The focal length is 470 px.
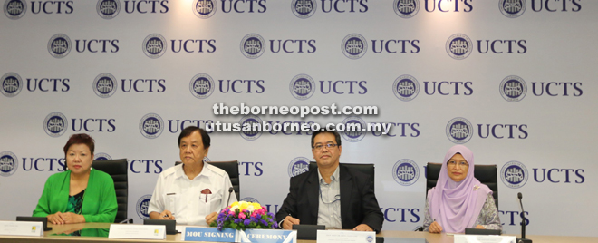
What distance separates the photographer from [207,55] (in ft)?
14.3

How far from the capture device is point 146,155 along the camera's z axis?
4.35 m

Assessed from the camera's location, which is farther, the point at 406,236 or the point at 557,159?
the point at 557,159

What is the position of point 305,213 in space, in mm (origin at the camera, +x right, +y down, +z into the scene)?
(42, 569, 2910)

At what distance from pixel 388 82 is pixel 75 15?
305 centimetres

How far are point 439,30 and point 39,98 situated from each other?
3812mm

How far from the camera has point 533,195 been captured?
161 inches

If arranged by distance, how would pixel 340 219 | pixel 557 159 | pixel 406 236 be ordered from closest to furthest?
pixel 406 236
pixel 340 219
pixel 557 159

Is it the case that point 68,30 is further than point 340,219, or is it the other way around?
point 68,30

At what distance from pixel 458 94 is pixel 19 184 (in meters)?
4.15

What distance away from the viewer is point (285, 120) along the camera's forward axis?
4277 mm

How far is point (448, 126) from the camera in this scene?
4.14 metres

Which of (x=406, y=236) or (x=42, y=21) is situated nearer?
(x=406, y=236)

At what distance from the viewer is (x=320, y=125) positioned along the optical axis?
13.9 ft

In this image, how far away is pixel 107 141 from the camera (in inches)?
173

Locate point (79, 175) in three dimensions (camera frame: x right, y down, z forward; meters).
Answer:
(-1.46, 0.36, 3.12)

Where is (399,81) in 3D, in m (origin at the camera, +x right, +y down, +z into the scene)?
(0.90, -0.36, 4.21)

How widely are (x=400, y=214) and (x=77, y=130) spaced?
3.08 m

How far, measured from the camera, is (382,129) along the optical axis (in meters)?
4.19

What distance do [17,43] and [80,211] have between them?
96.1 inches

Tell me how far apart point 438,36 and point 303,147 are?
157cm

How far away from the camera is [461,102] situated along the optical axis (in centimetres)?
416

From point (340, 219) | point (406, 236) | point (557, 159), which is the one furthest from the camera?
point (557, 159)
